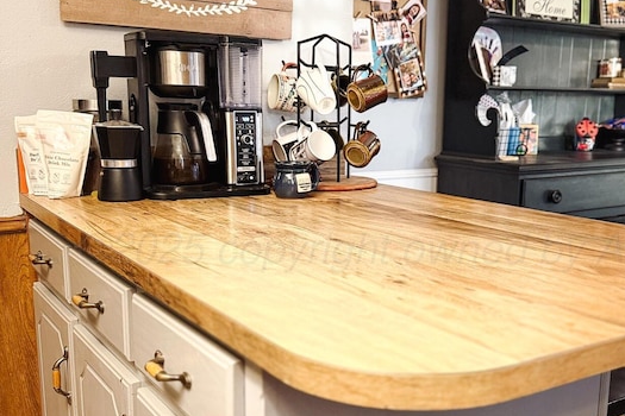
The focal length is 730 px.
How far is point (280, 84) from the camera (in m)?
2.059
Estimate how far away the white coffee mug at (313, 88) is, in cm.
200.0
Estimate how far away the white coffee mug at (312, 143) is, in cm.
196.5
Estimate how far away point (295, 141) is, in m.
2.014
